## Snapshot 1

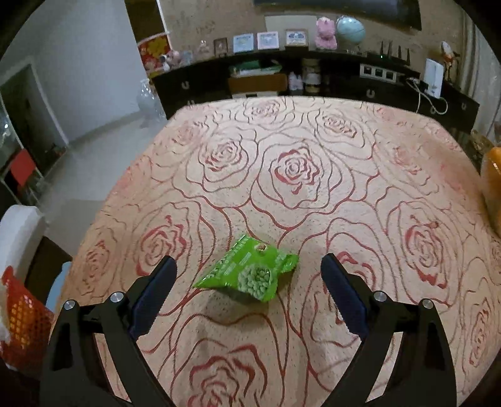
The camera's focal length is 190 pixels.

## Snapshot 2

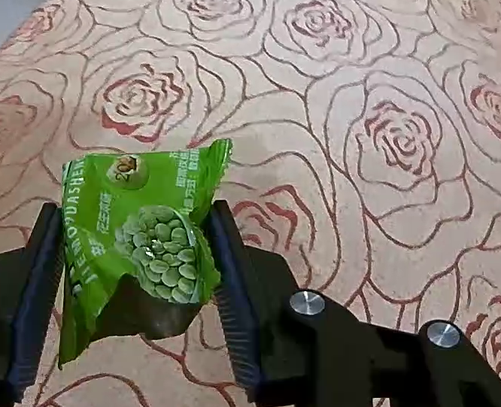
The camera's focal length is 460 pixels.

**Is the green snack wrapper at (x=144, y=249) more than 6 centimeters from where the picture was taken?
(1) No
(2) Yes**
2

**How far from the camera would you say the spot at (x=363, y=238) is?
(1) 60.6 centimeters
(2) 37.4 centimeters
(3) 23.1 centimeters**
3

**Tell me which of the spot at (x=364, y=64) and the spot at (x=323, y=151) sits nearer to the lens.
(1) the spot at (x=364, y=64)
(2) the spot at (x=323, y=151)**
2

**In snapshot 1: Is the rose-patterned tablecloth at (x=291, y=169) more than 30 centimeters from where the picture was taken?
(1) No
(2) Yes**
1

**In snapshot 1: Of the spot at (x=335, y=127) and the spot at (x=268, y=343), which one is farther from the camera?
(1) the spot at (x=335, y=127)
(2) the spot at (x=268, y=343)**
1

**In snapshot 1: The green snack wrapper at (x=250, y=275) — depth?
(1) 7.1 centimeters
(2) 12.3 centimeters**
2

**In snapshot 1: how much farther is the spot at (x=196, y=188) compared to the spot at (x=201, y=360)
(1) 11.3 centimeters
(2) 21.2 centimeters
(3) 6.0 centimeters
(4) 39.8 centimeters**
1

